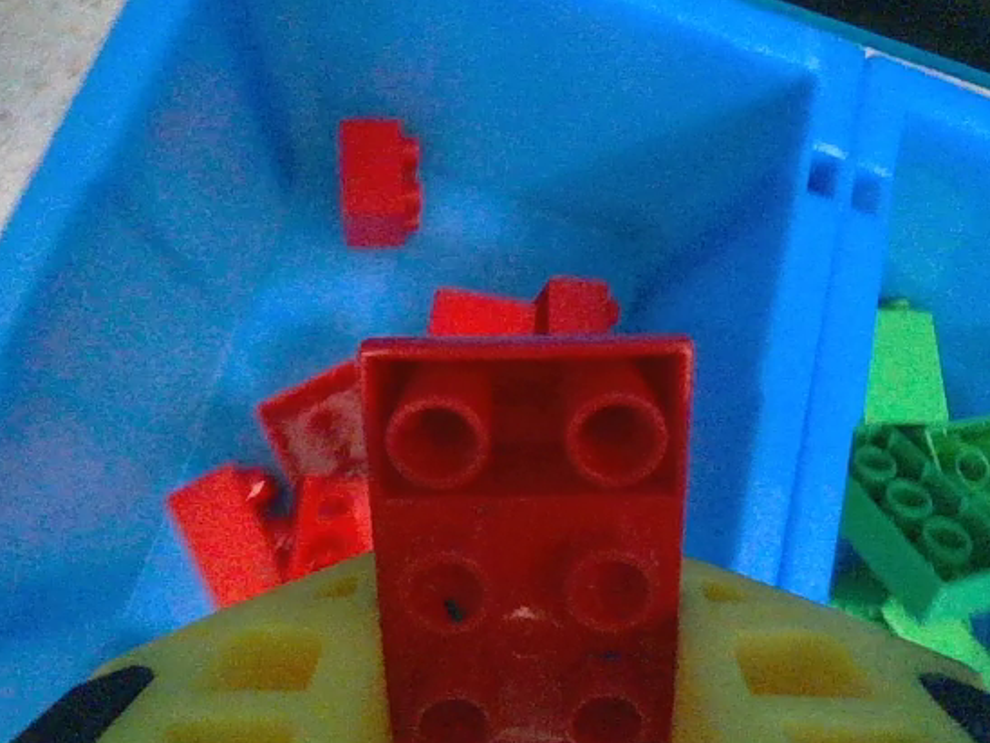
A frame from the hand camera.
Q1. Estimate the camera's range to the red lego at pixel (382, 199). Measure in centimeters. Use a full sentence.
A1. From where the picture was taken, the red lego at pixel (382, 199) is about 21.7 centimetres away.

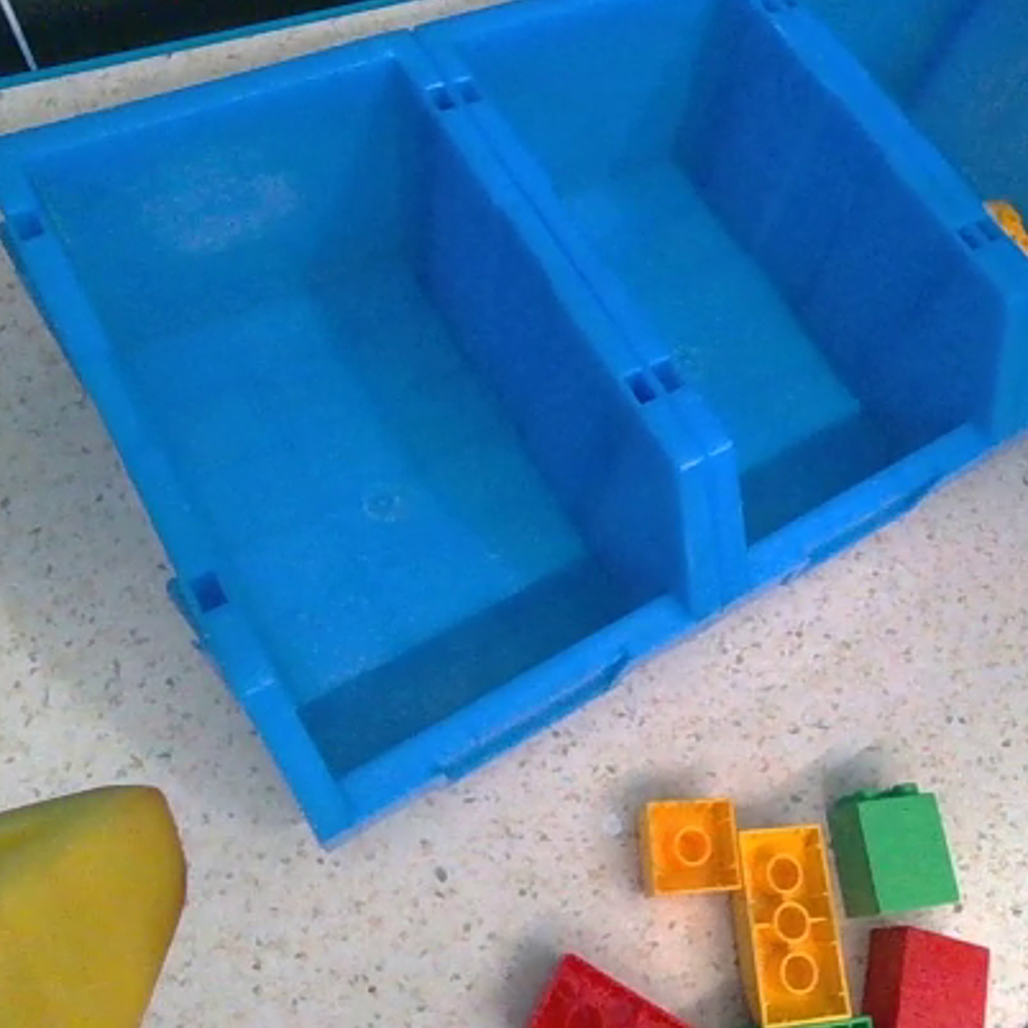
Q2. Estimate the camera's range to the small red plastic brick at pixel (924, 978). Measure in centimeters. Use a full sentence.
A2. From where the picture was taken, the small red plastic brick at pixel (924, 978) is about 33.7 centimetres away.

